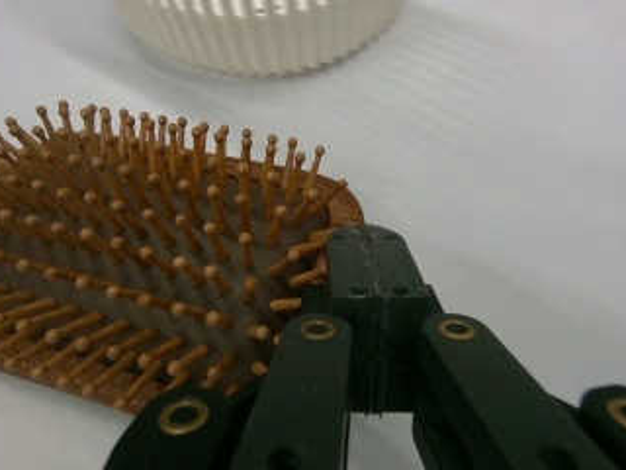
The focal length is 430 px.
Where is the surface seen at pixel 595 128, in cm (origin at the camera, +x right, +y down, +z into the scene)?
(10.9, -4.1, 16.0)

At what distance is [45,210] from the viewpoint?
4.22 inches

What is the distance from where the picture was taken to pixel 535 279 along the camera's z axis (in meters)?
0.132

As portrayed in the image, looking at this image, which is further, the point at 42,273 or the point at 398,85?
the point at 398,85

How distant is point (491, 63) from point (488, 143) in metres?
0.047

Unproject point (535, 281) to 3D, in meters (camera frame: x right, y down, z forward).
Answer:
(0.070, 0.014, 0.131)

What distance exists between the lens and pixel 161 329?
0.312ft

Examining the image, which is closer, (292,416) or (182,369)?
(292,416)

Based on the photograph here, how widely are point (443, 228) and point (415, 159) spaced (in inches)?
1.22

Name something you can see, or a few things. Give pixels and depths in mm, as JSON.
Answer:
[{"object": "hairbrush", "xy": [124, 265], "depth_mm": 101}]

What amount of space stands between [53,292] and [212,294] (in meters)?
0.038

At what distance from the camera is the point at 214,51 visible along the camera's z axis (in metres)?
0.175

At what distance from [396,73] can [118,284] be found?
0.471 ft

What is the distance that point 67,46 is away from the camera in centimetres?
21.1

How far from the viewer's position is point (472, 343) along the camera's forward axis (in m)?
0.065

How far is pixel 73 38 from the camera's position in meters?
0.214

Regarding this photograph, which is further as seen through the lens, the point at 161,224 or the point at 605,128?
the point at 605,128

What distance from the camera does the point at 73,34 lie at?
0.709 ft
